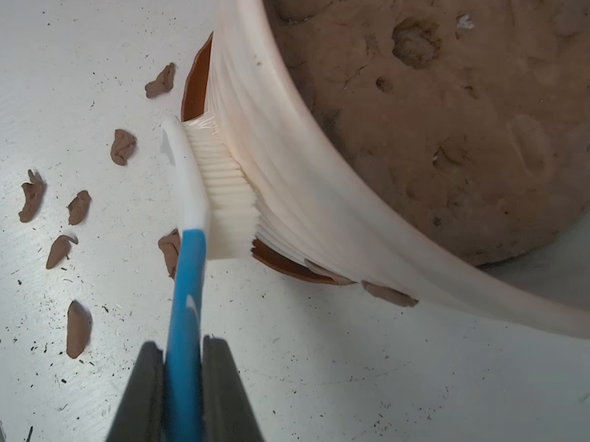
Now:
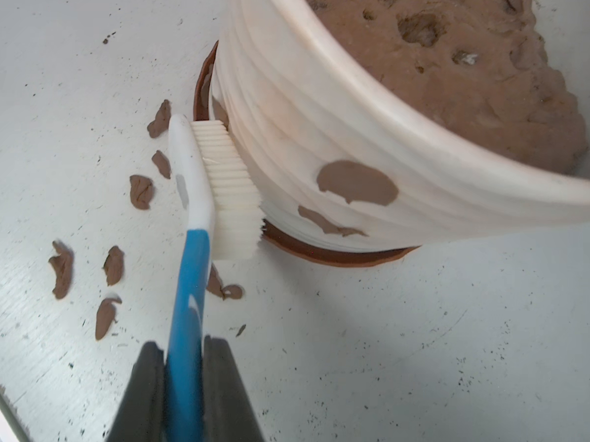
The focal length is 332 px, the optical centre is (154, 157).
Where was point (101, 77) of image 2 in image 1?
[117, 26]
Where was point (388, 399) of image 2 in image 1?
[298, 412]
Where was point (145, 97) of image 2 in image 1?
[153, 55]
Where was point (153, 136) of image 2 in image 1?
[149, 96]
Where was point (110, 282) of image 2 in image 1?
[71, 222]
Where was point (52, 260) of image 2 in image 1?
[25, 186]
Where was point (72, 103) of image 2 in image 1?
[82, 44]
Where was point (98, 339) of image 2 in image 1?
[48, 268]
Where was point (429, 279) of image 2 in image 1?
[383, 321]
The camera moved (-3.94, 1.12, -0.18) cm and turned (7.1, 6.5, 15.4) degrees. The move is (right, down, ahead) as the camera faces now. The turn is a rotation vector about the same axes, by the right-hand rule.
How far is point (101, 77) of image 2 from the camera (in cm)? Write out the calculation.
Same point in image 1: (117, 26)
Lens distortion: small, but non-square pixels can throw off triangulation
Depth by eye ≈ 28.6 cm
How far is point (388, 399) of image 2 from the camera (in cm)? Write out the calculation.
Same point in image 1: (298, 412)
Lens distortion: small, but non-square pixels can throw off triangulation
Depth by eye ≈ 22.2 cm
